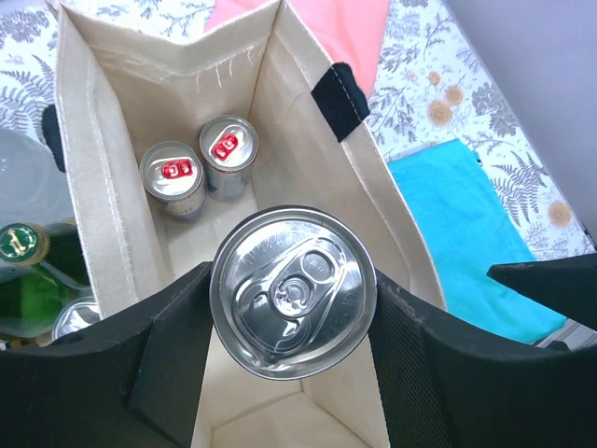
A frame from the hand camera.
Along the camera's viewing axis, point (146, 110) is 27.9cm out.
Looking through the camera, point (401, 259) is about 23.6cm away.
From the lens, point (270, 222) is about 11.6cm away.
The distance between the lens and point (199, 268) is 13.6cm.
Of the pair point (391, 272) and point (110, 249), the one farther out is point (391, 272).
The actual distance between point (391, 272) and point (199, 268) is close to 15.4cm.
